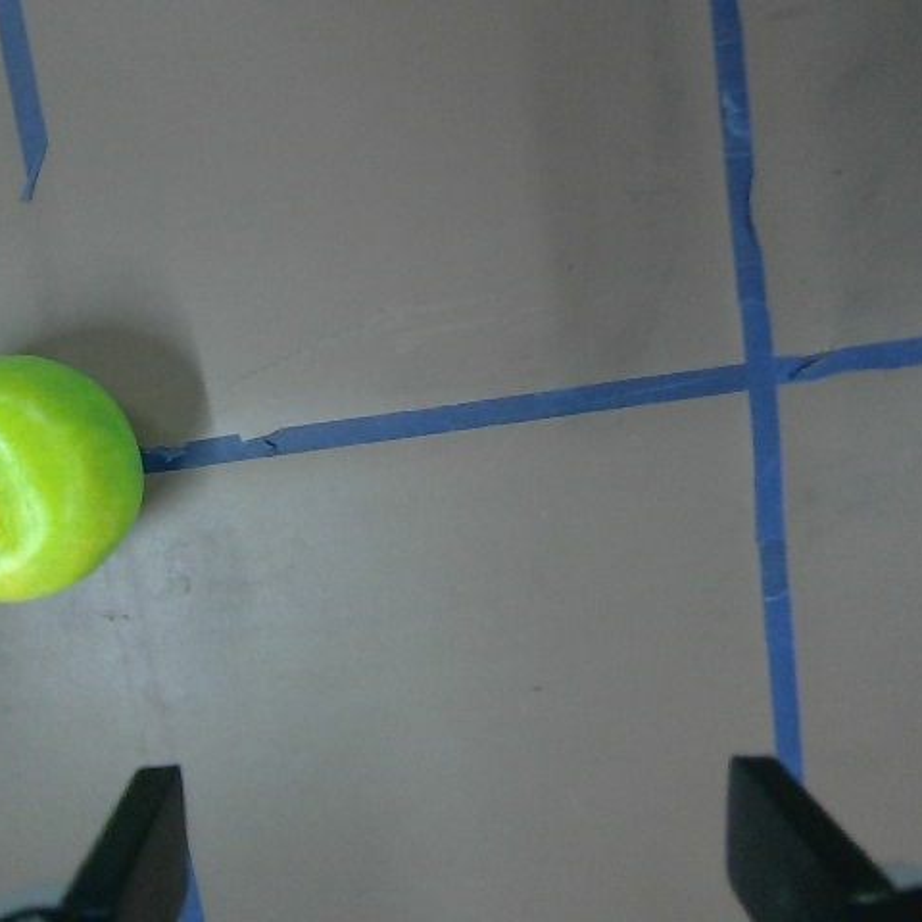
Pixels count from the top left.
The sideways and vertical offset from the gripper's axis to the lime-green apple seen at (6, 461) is 127 mm to the left and 45 mm up.
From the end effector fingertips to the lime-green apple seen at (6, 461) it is 177 mm.
